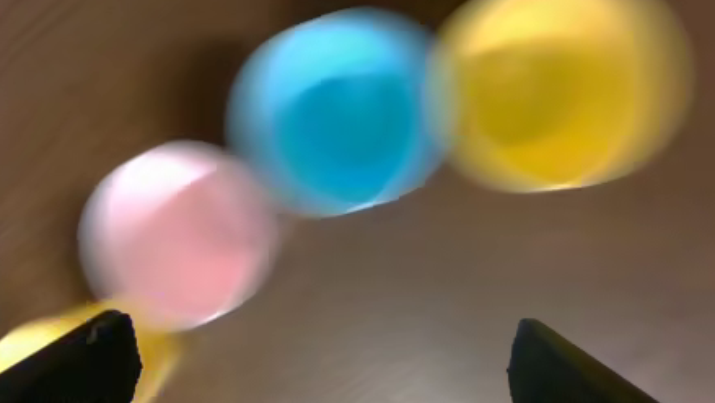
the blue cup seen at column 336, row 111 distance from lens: 22 cm
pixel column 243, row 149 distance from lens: 30 cm
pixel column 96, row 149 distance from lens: 31 cm
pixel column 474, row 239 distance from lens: 29 cm
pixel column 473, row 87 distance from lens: 21 cm
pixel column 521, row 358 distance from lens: 9 cm
